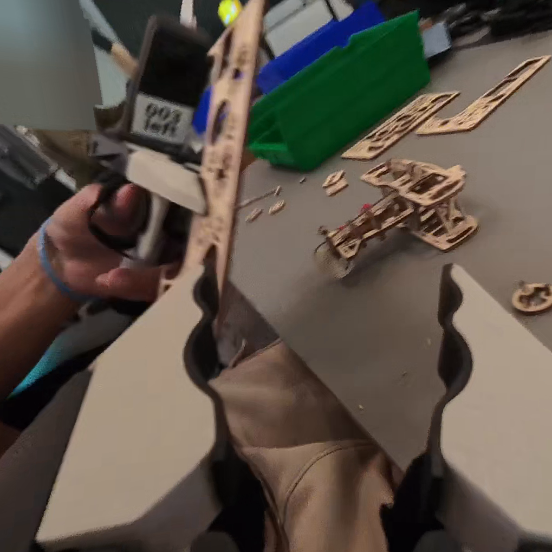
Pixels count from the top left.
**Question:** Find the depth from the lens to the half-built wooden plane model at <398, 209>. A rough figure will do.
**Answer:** 38cm

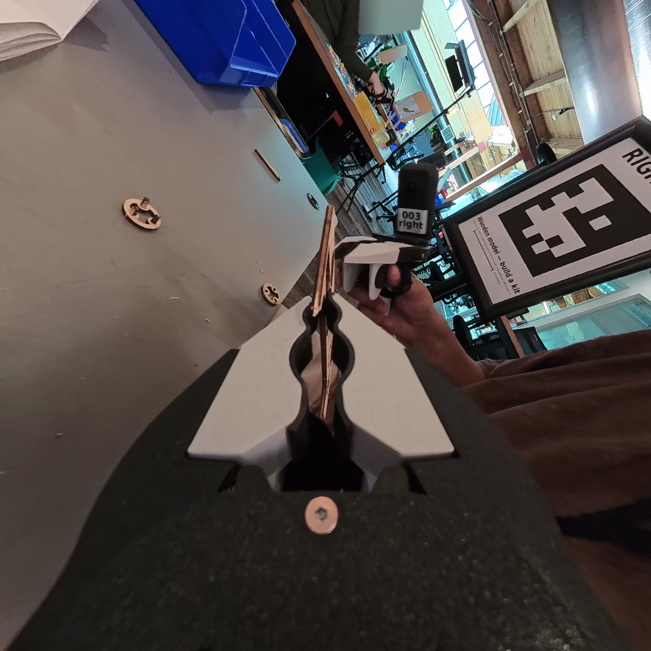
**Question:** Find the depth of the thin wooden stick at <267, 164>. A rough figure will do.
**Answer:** 41cm

